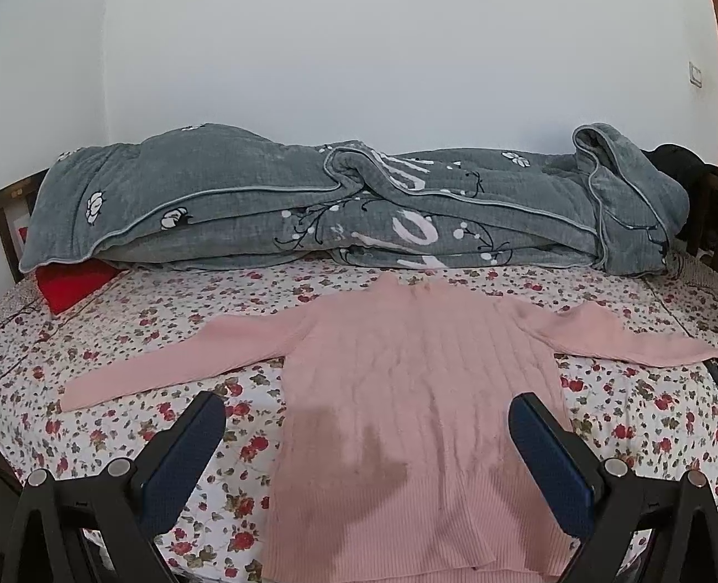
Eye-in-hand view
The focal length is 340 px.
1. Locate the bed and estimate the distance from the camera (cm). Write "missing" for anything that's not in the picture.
(113, 414), 35 centimetres
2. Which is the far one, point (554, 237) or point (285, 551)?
point (554, 237)
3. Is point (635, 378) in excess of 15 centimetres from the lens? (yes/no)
yes
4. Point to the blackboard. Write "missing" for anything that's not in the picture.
missing
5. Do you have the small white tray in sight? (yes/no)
no
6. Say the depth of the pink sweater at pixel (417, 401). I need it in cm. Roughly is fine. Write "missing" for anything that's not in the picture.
37 centimetres
